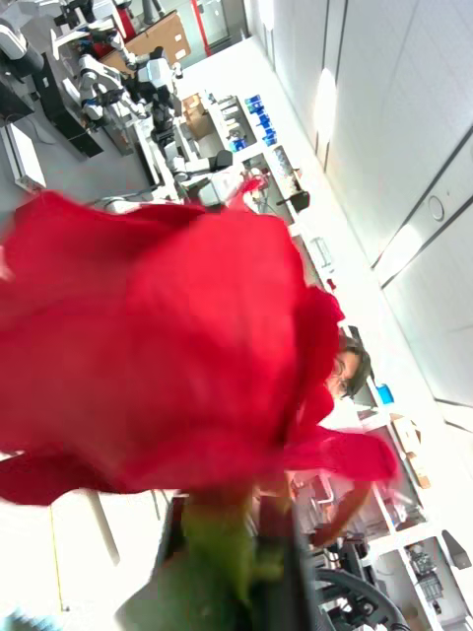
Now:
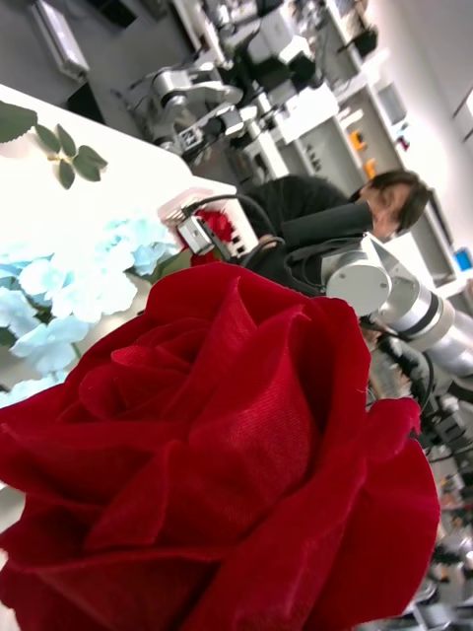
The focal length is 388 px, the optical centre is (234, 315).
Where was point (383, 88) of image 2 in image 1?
[315, 237]
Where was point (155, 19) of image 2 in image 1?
[120, 154]
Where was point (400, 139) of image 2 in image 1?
[329, 280]
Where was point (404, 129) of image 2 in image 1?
[331, 273]
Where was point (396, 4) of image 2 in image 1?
[325, 178]
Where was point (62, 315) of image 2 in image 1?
out of view
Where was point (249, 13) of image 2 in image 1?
[203, 167]
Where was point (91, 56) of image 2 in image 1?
[50, 176]
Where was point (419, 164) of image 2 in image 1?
[345, 303]
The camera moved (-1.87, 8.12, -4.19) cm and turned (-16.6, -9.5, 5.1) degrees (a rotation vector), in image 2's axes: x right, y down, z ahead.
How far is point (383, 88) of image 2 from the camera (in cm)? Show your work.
In image 1: (315, 237)
Lens distortion: small
With the camera's turn undone = (315, 237) rotated by (16.6, 9.5, -5.1) degrees = (385, 89)
Disparity in x = 385 - 383 = 2 px, too small to triangulate
Depth by eye: about 484.0 cm
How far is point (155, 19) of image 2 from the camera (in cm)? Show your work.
In image 1: (120, 154)
Lens distortion: too large to triangulate
Depth by eye: about 457.9 cm
